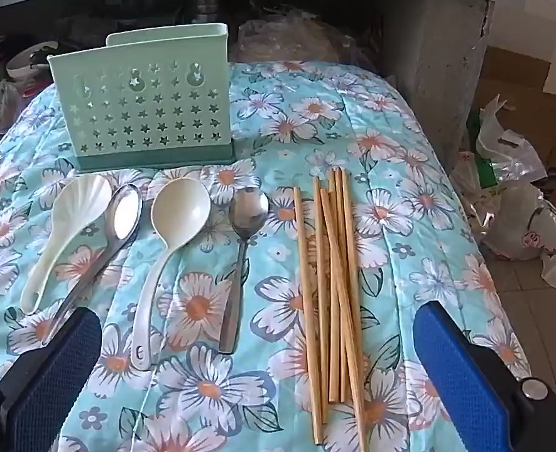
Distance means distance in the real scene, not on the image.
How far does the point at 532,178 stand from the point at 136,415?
0.84 metres

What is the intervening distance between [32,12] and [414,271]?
132.2 cm

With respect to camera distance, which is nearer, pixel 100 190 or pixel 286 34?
pixel 100 190

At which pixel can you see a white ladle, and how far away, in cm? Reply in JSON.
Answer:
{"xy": [171, 228], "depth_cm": 33.5}

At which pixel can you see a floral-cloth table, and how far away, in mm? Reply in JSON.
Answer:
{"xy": [209, 423], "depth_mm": 217}

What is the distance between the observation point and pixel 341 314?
10.90 inches

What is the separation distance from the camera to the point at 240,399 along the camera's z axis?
0.761 ft

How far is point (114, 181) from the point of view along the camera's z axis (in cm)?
38.4

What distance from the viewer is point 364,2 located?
88.0 centimetres

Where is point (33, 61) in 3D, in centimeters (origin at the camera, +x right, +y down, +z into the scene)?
(-49.6, -33.1, 62.0)

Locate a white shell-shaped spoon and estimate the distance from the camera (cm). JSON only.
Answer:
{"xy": [65, 222], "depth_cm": 34.6}

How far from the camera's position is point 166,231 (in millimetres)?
334

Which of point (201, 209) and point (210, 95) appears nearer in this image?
point (201, 209)

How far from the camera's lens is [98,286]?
29.4cm

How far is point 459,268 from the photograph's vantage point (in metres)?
0.31

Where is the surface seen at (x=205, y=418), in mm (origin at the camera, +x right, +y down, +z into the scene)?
(-44, 122, 219)

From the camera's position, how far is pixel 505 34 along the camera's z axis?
3.292ft

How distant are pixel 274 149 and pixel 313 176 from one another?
58mm

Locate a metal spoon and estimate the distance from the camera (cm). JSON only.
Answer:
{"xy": [118, 228], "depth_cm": 34.2}

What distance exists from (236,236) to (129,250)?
9.7 cm

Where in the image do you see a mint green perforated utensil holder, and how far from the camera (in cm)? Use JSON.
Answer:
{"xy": [149, 109], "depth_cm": 36.6}

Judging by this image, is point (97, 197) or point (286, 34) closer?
point (97, 197)
